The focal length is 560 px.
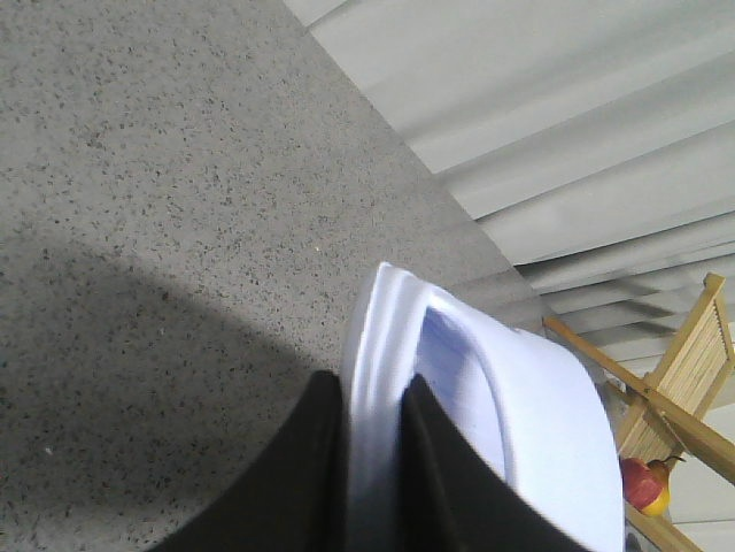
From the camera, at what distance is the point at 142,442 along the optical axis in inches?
10.13

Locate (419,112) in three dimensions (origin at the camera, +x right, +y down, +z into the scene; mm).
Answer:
(56, -153, 616)

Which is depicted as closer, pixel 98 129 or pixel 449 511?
pixel 449 511

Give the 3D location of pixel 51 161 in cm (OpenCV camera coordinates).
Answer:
(-14.1, -4.1, 25.5)

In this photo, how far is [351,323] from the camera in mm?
124

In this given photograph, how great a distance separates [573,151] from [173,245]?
0.519m

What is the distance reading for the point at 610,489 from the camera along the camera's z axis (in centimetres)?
14.1

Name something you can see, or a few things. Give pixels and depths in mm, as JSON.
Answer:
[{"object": "wooden rack", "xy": [688, 368], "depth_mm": 935}]

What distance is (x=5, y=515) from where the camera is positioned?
20.3 centimetres

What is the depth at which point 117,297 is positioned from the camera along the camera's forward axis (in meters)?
0.266

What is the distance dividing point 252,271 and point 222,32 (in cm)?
17.0

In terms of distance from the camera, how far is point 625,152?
2.187 feet

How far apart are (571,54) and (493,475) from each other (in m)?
0.558

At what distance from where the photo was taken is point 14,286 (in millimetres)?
227

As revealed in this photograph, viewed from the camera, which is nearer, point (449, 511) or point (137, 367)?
point (449, 511)

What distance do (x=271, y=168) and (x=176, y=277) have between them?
129mm

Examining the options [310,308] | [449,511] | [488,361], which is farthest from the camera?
[310,308]

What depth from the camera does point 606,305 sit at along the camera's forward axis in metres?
1.095
